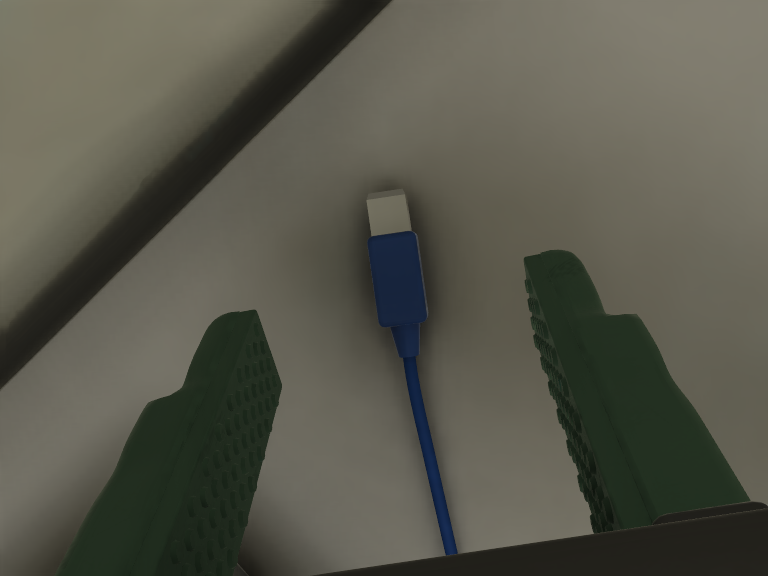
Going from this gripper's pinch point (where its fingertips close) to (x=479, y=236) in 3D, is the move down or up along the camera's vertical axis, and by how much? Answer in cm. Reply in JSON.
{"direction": "up", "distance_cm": 2.4}

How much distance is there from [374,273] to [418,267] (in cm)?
1.3

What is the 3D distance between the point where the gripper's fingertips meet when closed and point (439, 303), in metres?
0.08

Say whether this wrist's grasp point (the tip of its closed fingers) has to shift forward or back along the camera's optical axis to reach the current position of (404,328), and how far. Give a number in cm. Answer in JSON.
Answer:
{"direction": "forward", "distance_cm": 6.9}

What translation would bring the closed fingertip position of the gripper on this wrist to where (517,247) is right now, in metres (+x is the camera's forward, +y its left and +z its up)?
(0.076, -0.039, 0.020)

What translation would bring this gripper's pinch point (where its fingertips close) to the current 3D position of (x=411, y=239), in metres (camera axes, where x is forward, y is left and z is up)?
(0.066, -0.005, 0.022)

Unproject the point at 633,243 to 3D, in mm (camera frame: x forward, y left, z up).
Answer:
(225, -76, 14)

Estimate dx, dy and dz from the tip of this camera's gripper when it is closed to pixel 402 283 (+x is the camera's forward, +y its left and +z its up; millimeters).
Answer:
(67, -3, 9)

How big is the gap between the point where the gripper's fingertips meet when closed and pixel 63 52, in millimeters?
90

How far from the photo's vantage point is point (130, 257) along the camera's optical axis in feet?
0.95

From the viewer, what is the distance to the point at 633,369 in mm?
103

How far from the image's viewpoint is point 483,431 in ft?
0.76

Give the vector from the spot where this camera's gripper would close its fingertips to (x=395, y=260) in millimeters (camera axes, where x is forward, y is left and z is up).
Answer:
(67, -1, 16)

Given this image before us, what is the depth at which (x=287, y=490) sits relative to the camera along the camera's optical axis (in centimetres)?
24.0

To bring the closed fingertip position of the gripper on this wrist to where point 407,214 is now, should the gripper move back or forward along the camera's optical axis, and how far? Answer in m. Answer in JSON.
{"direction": "forward", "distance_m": 0.068}

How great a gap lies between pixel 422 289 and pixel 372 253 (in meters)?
0.02

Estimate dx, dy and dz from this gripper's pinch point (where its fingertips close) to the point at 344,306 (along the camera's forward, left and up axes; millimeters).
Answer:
(82, 15, 2)

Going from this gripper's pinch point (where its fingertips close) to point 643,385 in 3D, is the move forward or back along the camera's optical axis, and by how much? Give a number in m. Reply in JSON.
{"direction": "back", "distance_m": 0.053}

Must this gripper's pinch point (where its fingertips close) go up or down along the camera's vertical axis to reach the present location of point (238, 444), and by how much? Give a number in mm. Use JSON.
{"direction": "down", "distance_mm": 19}

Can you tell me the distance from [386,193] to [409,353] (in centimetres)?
4.9
